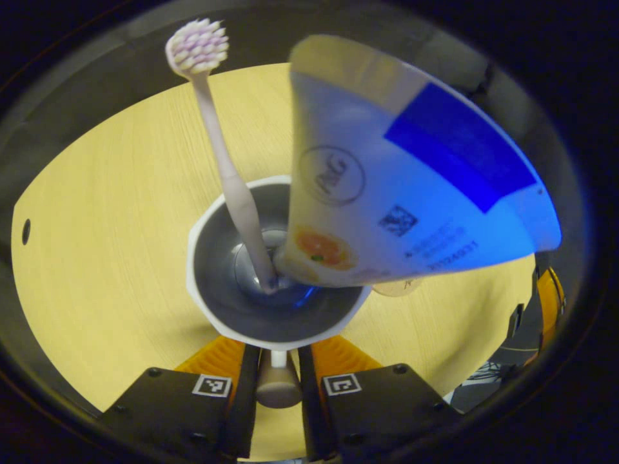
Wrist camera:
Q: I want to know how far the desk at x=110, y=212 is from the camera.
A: 15.4 cm
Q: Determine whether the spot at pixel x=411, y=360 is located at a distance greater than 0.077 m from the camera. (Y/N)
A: Y
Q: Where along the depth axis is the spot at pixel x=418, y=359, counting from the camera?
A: 17.8 cm
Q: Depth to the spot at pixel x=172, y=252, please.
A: 16.2 cm
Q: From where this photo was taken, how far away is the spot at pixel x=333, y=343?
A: 10.6 cm
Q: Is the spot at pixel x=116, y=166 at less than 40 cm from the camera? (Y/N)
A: Y
